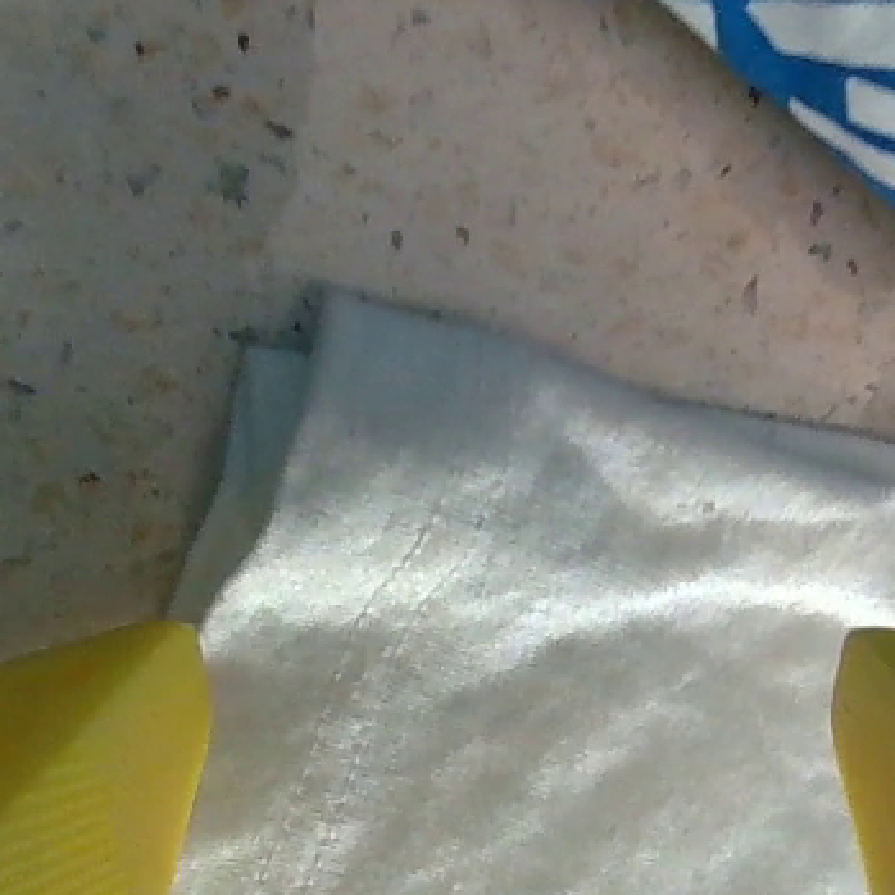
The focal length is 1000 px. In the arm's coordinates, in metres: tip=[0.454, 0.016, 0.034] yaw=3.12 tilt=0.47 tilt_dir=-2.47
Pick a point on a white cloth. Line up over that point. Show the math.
White cloth: pixel (532, 698)
Where the gripper would land: (453, 586)
Error right in the picture: about 0.010 m
Error up in the picture: about -0.016 m
Picture right, in the arm's axes = (cos(yaw), sin(yaw)) = (cos(3.12), sin(3.12)) = (-1.000, 0.022)
Picture up, in the arm's axes = (-sin(yaw), cos(yaw)) = (-0.022, -1.000)
Move = error right * picture right + error up * picture up = 0.010 * (-1.000, 0.022) + (-0.016) * (-0.022, -1.000) = (-0.010, 0.016) m
New position = tip + move = (0.454, 0.016) + (-0.010, 0.016) = (0.444, 0.032) m
Length of the move = sqrt((-0.010)^2 + 0.016^2) = 0.019 m
Already lined up (within 0.02 m)? 0.019 < 0.02, so yes
